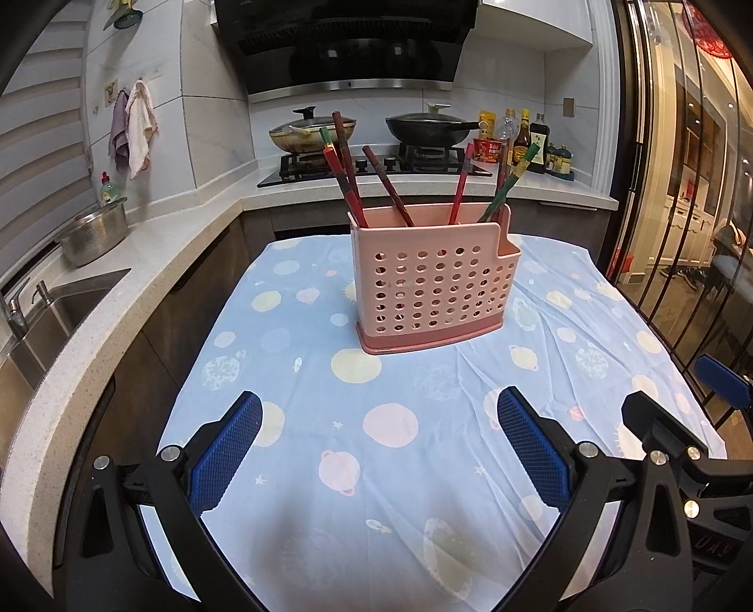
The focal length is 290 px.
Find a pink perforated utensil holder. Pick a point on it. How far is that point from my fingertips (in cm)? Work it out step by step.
Where the fingertips would meet: at (376, 381), depth ≈ 13.1 cm
Pink perforated utensil holder: at (432, 283), depth ≈ 27.9 cm
Ahead = object depth − fingertip depth = 27.9 − 13.1 = 14.8 cm
Right of the fingertips ≈ 5.4 cm
Down from the fingertips ≈ -5.6 cm
Distance = √(ahead² + right² + down²) = √(14.8² + 5.4² + (-5.6)²) = 16.7 cm
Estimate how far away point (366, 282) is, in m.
0.272
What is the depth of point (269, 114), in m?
1.039
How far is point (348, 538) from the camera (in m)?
0.164
